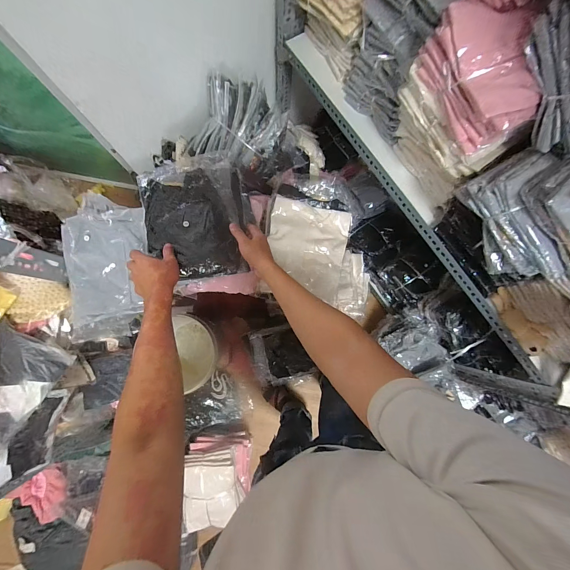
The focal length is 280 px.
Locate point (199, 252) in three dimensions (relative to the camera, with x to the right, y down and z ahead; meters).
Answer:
(-0.191, -0.071, 0.620)

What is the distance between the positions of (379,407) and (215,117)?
84.0 centimetres

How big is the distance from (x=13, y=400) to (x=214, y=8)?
1073 mm

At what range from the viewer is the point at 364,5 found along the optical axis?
2.044 feet

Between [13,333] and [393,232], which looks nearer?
[13,333]

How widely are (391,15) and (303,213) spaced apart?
441mm

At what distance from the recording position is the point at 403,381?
29.2cm

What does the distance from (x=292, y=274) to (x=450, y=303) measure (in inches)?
25.90

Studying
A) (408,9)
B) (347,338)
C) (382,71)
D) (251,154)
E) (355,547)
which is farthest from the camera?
(251,154)

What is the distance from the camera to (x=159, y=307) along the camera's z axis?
18.39 inches

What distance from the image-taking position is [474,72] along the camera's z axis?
0.484 metres

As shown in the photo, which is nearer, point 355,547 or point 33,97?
point 355,547

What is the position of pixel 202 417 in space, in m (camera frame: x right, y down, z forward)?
(-0.365, 0.584, 1.213)

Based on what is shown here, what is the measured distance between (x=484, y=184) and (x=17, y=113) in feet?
6.121

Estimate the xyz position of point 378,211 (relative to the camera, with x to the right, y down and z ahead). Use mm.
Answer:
(420, -335, 1272)

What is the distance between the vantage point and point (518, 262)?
589 millimetres

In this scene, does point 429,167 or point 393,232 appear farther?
point 393,232

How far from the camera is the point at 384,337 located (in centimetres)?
116.1

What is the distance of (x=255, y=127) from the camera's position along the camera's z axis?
800 millimetres

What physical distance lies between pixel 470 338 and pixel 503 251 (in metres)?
0.488

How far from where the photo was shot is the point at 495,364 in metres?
0.985

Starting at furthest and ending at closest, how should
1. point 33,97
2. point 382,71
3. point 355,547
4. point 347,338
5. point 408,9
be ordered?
1. point 33,97
2. point 382,71
3. point 408,9
4. point 347,338
5. point 355,547

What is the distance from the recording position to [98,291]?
650mm
